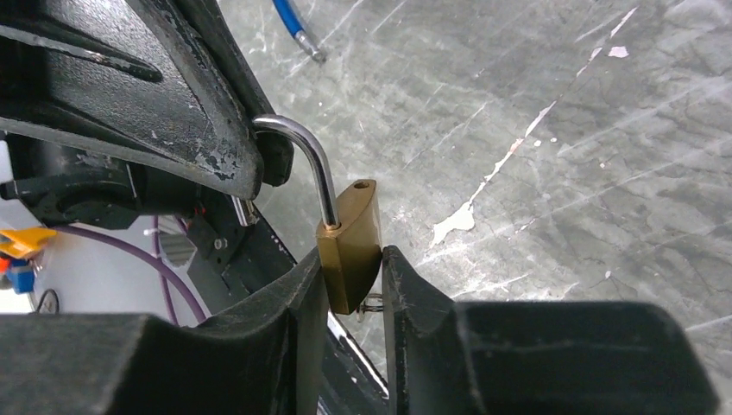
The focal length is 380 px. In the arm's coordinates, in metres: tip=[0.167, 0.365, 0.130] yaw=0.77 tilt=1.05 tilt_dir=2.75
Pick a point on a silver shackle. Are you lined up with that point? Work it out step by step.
Silver shackle: at (268, 123)
Going straight down, the gripper lands at: (466, 241)
Error right in the picture ≈ 0.014 m (measured parallel to the ground, though from here the point appears left of the landing spot)
Error up in the picture ≈ 0.038 m
Picture right, in the arm's axes = (cos(yaw), sin(yaw)) = (cos(0.77), sin(0.77)) = (0.718, 0.696)
Picture up, in the arm's axes = (-sin(yaw), cos(yaw)) = (-0.696, 0.718)
Move = error right * picture right + error up * picture up = 0.014 * (0.718, 0.696) + 0.038 * (-0.696, 0.718) = (-0.016, 0.037) m
Target = tip + move = (0.167, 0.365) + (-0.016, 0.037) = (0.151, 0.402) m
Length of the move = sqrt((-0.016)^2 + 0.037^2) = 0.040 m
Lined up (within 0.02 m)? 0.040 >= 0.02, so no
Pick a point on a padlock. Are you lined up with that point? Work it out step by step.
Padlock: at (349, 228)
Going straight down, the gripper lands at: (466, 241)
Error right in the picture ≈ 0.020 m (measured parallel to the ground, though from here the point appears left of the landing spot)
Error up in the picture ≈ 0.010 m
Picture right, in the arm's axes = (cos(yaw), sin(yaw)) = (cos(0.77), sin(0.77)) = (0.718, 0.696)
Picture up, in the arm's axes = (-sin(yaw), cos(yaw)) = (-0.696, 0.718)
Move = error right * picture right + error up * picture up = 0.020 * (0.718, 0.696) + 0.010 * (-0.696, 0.718) = (0.007, 0.021) m
Target = tip + move = (0.167, 0.365) + (0.007, 0.021) = (0.174, 0.386) m
Length of the move = sqrt(0.007^2 + 0.021^2) = 0.022 m
Lined up (within 0.02 m)? 0.022 >= 0.02, so no
